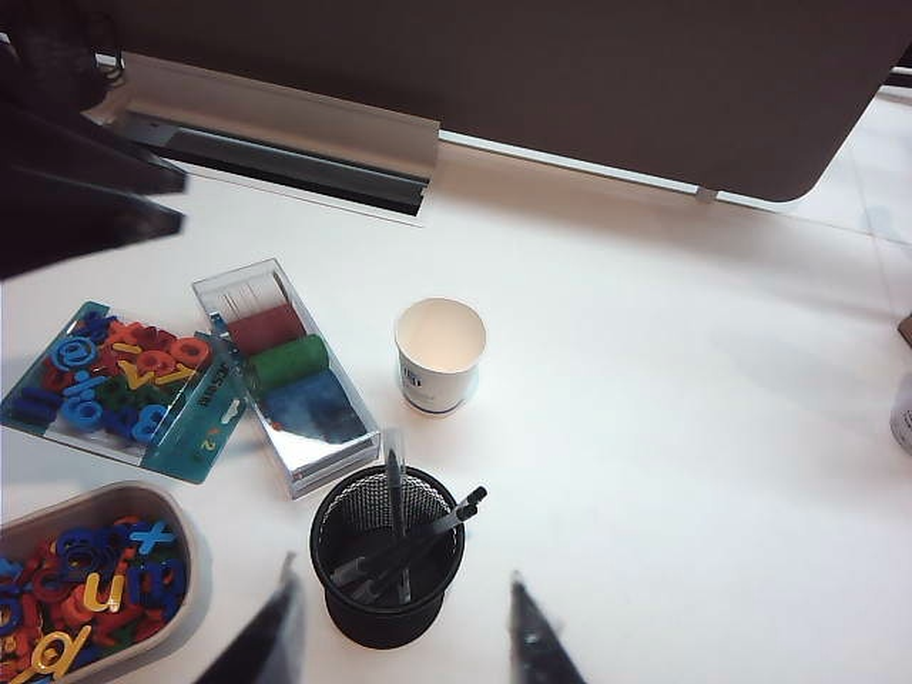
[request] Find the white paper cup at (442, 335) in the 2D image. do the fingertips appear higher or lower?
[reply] lower
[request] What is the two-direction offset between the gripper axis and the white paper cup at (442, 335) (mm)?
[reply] left by 16mm, then down by 180mm
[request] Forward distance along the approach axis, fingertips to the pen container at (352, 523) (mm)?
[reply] 248mm
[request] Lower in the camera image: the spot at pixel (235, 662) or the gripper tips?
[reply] the spot at pixel (235, 662)
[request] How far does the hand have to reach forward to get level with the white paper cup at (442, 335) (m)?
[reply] 0.371m
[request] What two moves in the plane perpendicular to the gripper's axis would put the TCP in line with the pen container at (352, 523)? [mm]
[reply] left by 72mm, then down by 256mm
